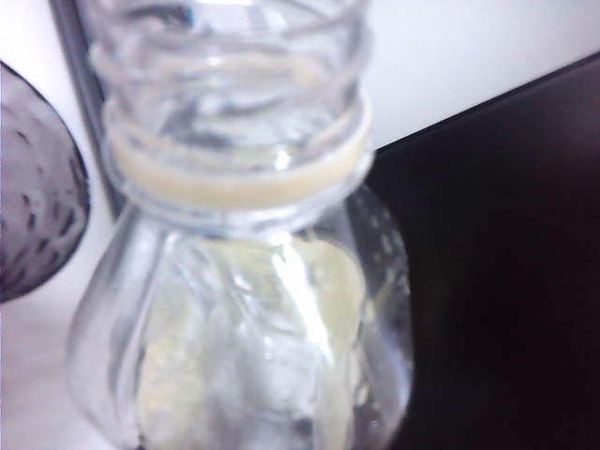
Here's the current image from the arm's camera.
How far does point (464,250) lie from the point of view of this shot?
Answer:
8.6 inches
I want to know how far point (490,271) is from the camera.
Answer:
8.3 inches
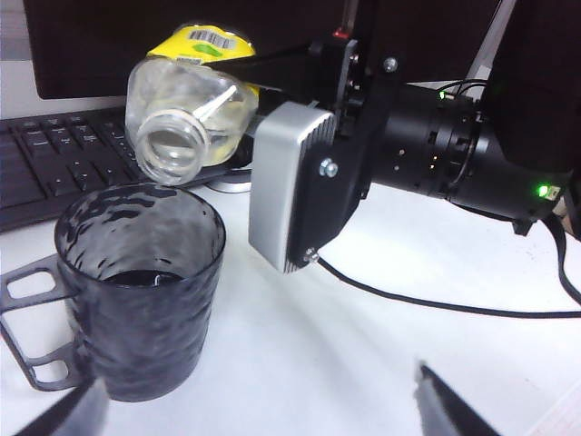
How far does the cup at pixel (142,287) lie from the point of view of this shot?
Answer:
6.7 inches
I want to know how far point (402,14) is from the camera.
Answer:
17.6 inches
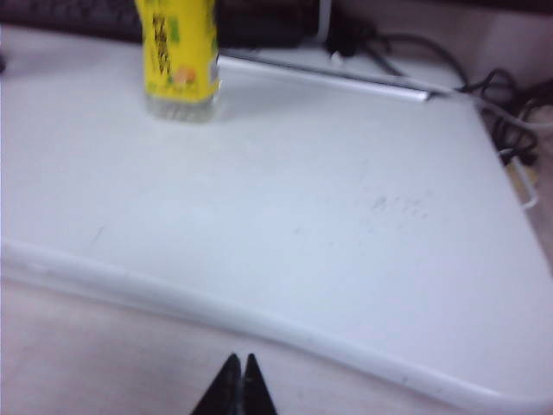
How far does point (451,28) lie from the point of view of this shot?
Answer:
19.6 inches
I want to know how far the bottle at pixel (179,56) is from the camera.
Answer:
11.3 inches
